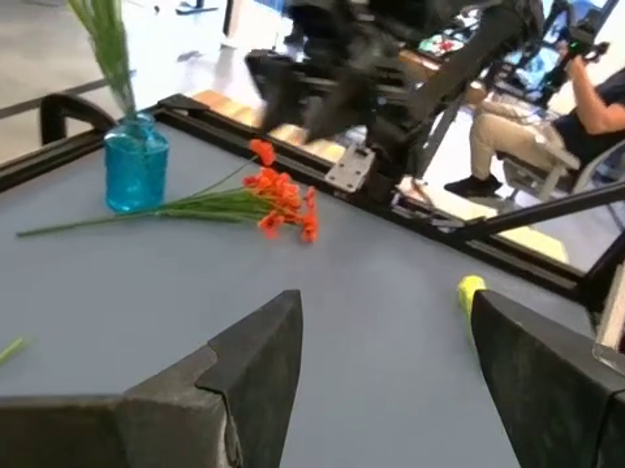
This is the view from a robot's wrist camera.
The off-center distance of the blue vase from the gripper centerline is 243 millimeters to the left.
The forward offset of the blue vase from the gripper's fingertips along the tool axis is 362 millimeters.
